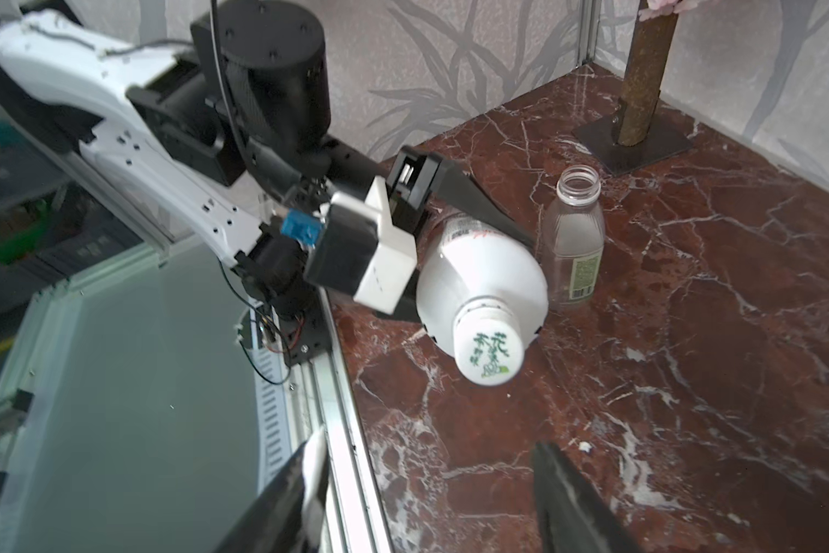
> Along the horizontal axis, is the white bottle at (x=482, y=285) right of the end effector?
Yes
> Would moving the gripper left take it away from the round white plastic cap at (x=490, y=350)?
Yes
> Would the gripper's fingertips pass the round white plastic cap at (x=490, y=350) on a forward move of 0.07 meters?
Yes
